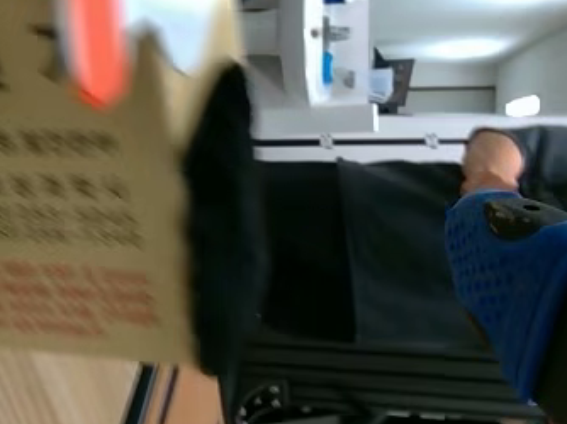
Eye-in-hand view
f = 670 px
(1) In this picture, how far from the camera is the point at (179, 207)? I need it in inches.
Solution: 7.8in
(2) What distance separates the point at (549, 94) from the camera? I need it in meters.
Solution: 2.901m
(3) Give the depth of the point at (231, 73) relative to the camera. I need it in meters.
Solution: 0.231m
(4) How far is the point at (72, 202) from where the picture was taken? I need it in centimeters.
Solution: 20.3cm
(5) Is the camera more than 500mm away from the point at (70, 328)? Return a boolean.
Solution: false
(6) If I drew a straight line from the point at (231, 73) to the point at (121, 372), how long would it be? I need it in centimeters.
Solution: 28.6cm
